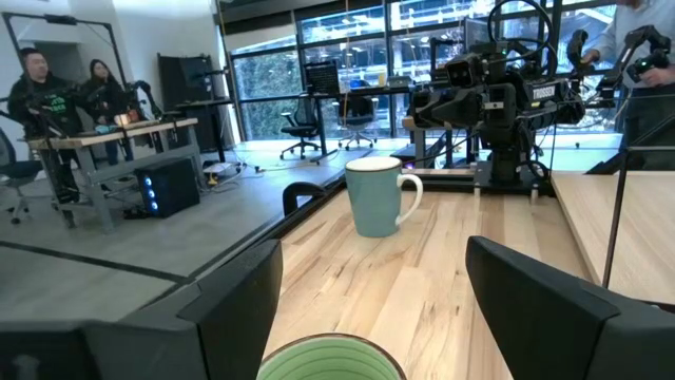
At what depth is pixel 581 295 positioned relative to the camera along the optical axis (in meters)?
0.066

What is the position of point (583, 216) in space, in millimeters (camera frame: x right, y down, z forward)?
(333, 32, 464)

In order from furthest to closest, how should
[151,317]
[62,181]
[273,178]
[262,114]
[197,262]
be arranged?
[262,114] → [273,178] → [62,181] → [197,262] → [151,317]

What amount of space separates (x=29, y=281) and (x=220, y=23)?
4.016 meters

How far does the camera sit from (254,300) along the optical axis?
8.2cm

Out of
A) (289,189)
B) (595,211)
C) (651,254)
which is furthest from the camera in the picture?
(289,189)

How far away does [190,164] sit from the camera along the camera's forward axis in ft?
11.341

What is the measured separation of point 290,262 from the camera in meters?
0.515

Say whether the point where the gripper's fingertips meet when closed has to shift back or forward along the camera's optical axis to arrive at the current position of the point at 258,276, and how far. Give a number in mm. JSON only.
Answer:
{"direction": "back", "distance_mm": 25}

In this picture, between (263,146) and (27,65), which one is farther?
(263,146)

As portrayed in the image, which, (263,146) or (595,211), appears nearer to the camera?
(595,211)

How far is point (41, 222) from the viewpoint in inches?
135.83

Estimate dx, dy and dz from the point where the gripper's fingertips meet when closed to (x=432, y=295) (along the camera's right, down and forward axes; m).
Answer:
(0.099, 0.101, 0.295)

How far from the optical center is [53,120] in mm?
2903

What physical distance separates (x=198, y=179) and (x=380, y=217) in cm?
352.6

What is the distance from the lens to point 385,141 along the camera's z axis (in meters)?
4.710

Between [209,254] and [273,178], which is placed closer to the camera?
[209,254]

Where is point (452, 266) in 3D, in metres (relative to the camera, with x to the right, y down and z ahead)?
(0.151, 0.098, 0.459)

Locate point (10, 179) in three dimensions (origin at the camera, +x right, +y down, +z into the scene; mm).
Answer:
(-3283, -136, 3359)

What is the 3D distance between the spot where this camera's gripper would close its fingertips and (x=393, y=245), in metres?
0.432

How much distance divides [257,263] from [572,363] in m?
0.070

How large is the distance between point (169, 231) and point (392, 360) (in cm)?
308.8

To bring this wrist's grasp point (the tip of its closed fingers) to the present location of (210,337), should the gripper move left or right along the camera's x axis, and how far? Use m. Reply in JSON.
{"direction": "left", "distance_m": 0.034}

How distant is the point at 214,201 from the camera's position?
3.574 m

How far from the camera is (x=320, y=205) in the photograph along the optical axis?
73.1 cm

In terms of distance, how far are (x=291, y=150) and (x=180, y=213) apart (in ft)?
7.119

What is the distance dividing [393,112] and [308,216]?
4.138 meters
